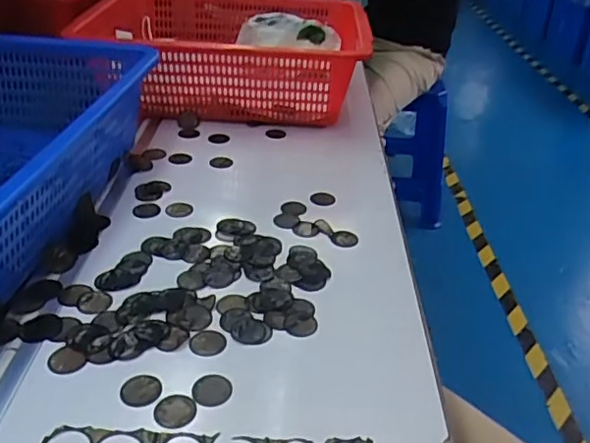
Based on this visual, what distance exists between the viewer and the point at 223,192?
789 millimetres

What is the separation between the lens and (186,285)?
0.516 meters

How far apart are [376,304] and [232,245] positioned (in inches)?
5.90

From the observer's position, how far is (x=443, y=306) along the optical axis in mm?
1601

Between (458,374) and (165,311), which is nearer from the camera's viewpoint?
(165,311)

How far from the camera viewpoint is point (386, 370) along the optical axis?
0.461 metres

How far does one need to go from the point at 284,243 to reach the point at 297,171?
0.205m

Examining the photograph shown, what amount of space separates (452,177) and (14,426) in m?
2.028

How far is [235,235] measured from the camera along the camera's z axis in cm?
57.9

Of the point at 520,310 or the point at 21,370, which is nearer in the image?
the point at 21,370

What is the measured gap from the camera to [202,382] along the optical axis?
429 millimetres

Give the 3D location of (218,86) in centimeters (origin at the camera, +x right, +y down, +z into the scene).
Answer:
(-9.7, -17.1, 75.1)

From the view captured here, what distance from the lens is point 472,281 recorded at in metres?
1.697

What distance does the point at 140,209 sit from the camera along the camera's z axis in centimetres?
60.7

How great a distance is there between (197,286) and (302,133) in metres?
0.338

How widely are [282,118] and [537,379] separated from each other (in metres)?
0.975

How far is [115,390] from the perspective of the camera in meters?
0.419

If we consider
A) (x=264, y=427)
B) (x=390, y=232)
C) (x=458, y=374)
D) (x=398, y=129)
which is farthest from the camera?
(x=398, y=129)

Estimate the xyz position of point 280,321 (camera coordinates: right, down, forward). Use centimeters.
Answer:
(-1.2, 8.2, 48.7)

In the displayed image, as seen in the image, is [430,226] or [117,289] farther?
[430,226]

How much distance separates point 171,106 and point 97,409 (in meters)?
0.460

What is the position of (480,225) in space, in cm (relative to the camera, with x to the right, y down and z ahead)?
(61.2, 1.3, 192.3)

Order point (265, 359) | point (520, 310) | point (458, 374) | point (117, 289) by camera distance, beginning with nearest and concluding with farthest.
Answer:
point (265, 359) < point (117, 289) < point (458, 374) < point (520, 310)
